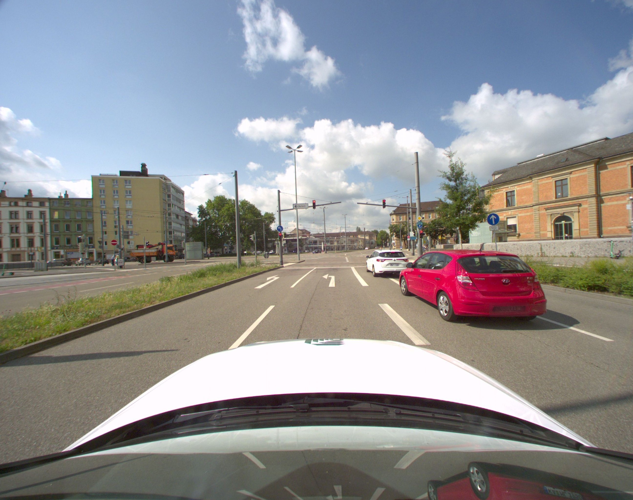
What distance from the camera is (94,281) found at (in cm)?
1511

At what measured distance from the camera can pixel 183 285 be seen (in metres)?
9.12

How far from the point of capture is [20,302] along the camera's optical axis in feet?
27.8

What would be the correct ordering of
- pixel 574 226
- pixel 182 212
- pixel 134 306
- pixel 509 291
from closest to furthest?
pixel 509 291, pixel 134 306, pixel 574 226, pixel 182 212

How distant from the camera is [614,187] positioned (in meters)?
27.9

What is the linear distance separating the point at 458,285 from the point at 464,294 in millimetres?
199

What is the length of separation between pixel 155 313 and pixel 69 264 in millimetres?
52194

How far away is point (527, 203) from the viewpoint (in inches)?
1399

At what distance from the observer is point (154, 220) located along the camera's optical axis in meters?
65.1

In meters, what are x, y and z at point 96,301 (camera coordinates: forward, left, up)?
(6.82, 6.47, -1.51)

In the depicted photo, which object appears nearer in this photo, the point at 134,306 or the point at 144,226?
the point at 134,306

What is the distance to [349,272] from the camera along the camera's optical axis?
49.5 ft

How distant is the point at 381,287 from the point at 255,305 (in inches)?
187

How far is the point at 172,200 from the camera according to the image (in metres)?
71.2

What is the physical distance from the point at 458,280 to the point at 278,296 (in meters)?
5.10

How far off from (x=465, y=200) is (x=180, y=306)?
1654cm

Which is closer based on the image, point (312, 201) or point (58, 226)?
point (312, 201)

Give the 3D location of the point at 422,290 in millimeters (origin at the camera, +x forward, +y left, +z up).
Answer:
(6033, -2595, -1049)

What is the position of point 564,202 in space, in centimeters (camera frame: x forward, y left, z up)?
(3130, -3219, 598)

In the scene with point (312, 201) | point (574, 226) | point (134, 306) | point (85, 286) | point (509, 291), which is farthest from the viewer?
point (574, 226)

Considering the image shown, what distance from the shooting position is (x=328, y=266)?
823 inches

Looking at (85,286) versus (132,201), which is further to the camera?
(132,201)

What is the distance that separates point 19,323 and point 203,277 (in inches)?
333
